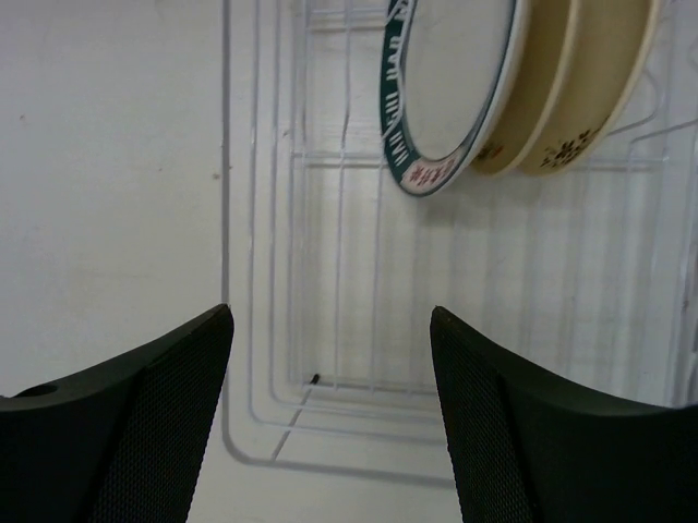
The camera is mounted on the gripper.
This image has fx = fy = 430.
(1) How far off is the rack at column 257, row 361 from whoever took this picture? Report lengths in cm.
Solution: Approx. 39.5 centimeters
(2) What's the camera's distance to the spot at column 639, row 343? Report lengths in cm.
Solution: Approx. 33.8 centimeters
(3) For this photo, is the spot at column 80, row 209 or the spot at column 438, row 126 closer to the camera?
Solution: The spot at column 438, row 126
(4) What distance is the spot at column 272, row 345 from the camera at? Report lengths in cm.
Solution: Approx. 39.1 centimeters
